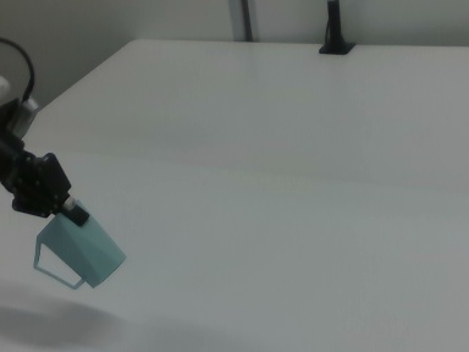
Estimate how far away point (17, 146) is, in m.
0.98
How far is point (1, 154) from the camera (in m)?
0.97
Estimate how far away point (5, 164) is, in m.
0.99
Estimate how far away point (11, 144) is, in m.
0.98
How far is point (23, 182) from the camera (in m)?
0.99
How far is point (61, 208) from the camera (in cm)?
101.0
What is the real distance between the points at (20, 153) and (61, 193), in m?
0.08
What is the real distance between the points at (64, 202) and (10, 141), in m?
0.11
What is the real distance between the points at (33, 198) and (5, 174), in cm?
5.0
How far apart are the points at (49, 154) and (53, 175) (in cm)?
2.8
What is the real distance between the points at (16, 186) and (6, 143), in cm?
6.3
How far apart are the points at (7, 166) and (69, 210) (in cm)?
9.9
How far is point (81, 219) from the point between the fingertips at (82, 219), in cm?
1.0
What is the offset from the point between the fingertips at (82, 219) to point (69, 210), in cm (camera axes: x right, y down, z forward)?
-1.6, -1.2, -1.3
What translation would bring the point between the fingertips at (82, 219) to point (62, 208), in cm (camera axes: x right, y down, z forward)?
-2.3, -1.5, -1.6
